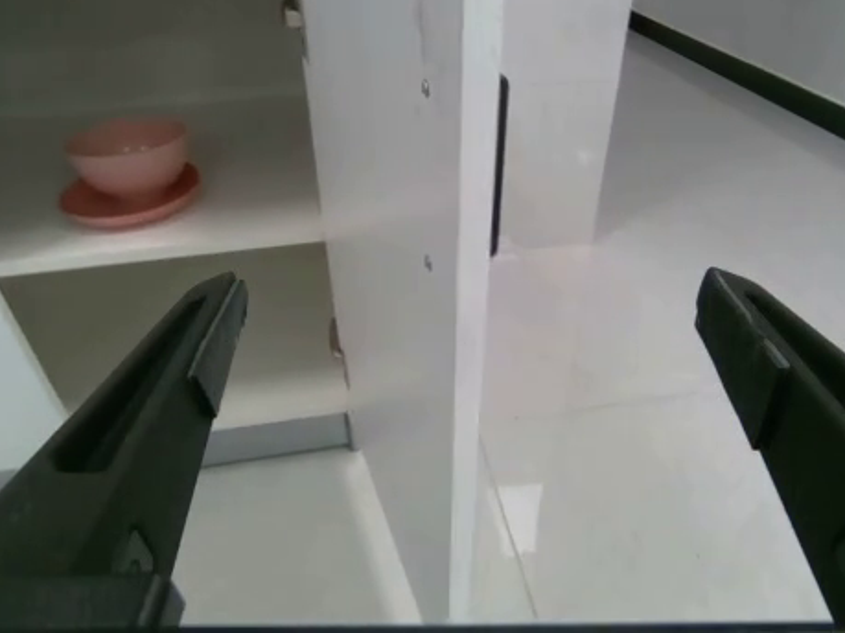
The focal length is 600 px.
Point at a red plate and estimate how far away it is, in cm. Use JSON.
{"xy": [100, 210], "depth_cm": 70.5}
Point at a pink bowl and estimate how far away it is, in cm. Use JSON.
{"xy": [126, 172], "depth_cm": 70.0}
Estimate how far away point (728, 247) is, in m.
1.343
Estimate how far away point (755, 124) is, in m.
1.842
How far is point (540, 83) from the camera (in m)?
1.161
